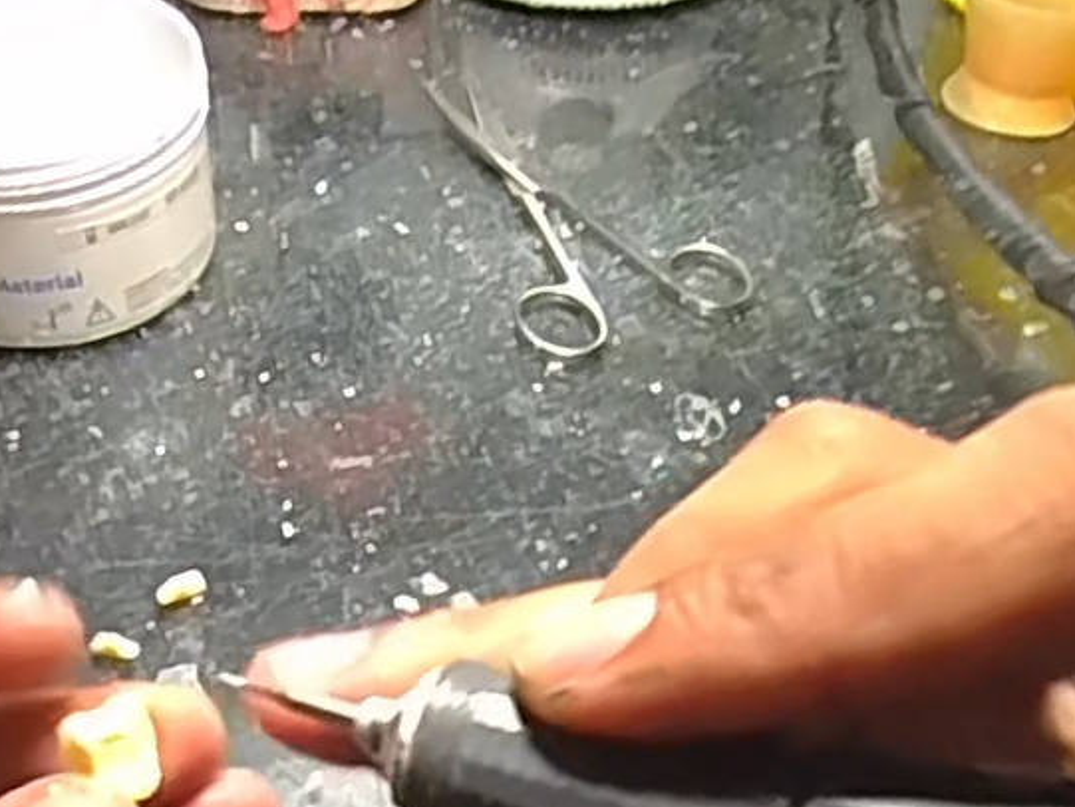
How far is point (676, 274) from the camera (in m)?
0.409
